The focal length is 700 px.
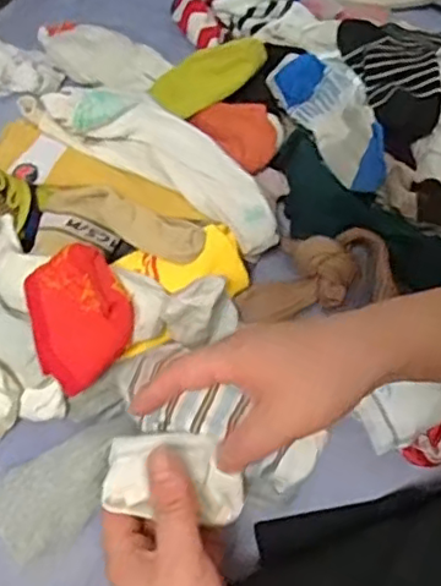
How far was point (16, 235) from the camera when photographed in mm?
587

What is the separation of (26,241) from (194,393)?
243 mm

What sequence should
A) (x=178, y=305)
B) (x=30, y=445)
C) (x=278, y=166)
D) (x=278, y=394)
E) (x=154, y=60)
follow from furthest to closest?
1. (x=154, y=60)
2. (x=278, y=166)
3. (x=30, y=445)
4. (x=178, y=305)
5. (x=278, y=394)

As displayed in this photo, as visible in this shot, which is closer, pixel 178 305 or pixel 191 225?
pixel 178 305

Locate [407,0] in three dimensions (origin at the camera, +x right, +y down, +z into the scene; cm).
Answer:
(21.4, -33.5, 78.2)

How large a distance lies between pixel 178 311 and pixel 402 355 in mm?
162

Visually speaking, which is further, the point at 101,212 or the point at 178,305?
the point at 101,212

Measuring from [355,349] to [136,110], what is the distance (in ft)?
1.011

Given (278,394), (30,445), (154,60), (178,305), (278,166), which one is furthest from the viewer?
(154,60)

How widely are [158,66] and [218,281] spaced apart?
13.40 inches

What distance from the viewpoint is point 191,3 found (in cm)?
74.0

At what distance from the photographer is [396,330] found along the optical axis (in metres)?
0.388

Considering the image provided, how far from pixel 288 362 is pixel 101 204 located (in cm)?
24.4

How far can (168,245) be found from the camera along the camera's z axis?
0.553m

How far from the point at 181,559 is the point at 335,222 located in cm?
32.0

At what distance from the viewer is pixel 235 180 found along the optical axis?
584 mm

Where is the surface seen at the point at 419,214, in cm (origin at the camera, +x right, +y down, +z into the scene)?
(15.7, -6.2, 54.9)

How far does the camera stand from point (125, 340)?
0.502 metres

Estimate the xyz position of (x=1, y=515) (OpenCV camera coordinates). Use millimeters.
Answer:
(-149, 151, 489)

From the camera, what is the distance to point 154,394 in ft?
1.410

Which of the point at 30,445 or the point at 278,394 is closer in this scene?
the point at 278,394

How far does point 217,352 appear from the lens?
0.409 meters

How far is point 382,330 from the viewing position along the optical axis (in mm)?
390
